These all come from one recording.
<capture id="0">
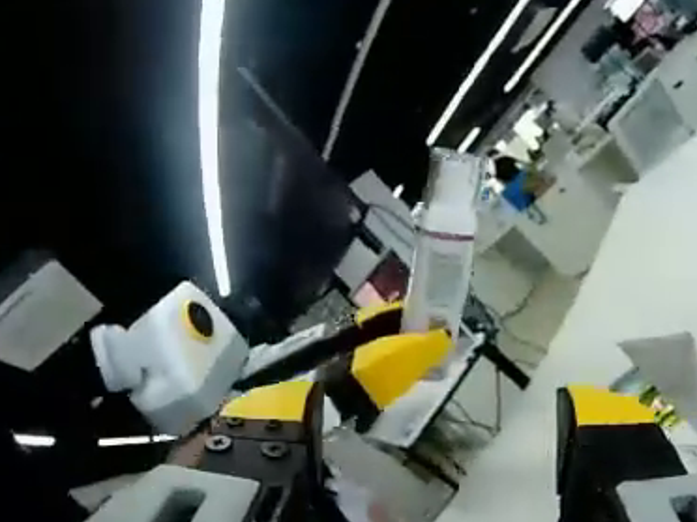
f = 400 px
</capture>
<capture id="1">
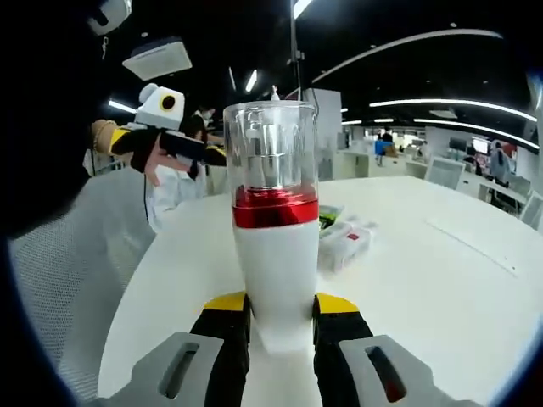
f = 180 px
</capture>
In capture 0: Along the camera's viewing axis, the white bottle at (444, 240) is 7.2 inches out.
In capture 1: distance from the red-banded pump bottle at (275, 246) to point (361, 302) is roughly 5.8 inches
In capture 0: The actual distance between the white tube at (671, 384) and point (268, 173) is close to 29.7 inches.
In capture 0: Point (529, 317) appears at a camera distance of 128.9 inches.
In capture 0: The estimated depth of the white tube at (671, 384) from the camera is 6.4 inches.
